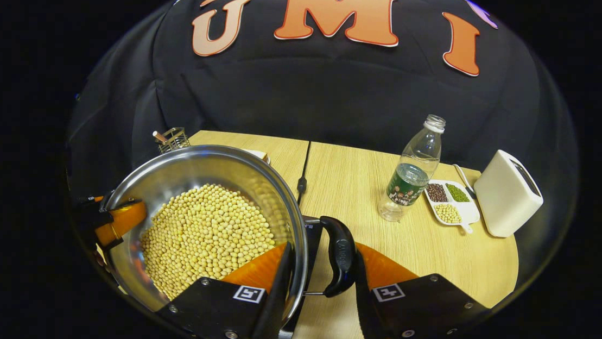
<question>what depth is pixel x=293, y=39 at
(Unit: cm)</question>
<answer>32.0 cm</answer>
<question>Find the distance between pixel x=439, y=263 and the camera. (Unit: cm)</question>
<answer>18.4 cm</answer>
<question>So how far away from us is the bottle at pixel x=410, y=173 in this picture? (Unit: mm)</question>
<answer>201 mm</answer>
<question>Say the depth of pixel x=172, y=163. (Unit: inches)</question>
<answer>7.6 in</answer>
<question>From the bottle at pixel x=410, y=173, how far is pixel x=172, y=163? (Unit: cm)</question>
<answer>32.7 cm</answer>
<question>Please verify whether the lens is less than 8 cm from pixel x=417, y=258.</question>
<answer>no</answer>
